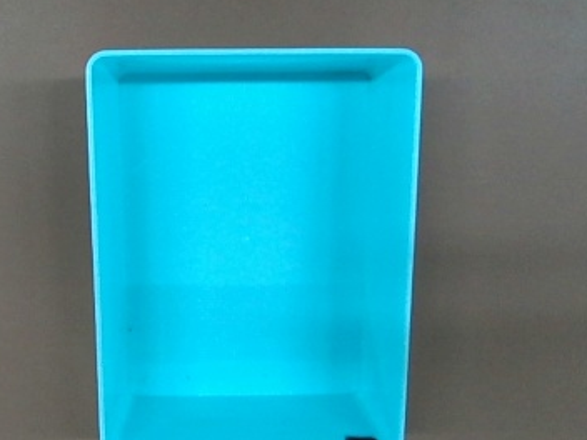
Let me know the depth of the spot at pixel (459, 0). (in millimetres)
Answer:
570 millimetres.
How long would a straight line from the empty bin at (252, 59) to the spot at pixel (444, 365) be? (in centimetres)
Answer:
33.7 centimetres.
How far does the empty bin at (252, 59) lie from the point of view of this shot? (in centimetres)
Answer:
49.3 centimetres.
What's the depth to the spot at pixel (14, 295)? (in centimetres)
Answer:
55.8 centimetres.
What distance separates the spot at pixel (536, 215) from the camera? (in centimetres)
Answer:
61.3 centimetres.
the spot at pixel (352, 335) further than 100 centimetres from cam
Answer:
No.
